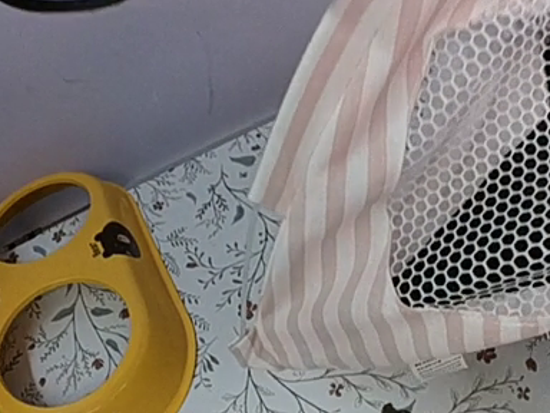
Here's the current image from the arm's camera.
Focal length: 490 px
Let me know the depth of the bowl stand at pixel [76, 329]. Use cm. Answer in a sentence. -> Relative to the camera, the bowl stand at pixel [76, 329] sits at a depth of 43 cm.
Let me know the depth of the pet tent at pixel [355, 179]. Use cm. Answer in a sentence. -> Relative to the camera, the pet tent at pixel [355, 179] sits at a depth of 20 cm.
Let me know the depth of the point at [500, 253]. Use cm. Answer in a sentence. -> Relative to the camera, the point at [500, 253] sits at a depth of 18 cm.
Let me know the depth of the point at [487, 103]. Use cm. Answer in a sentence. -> Relative to the camera, the point at [487, 103] sits at a depth of 18 cm.
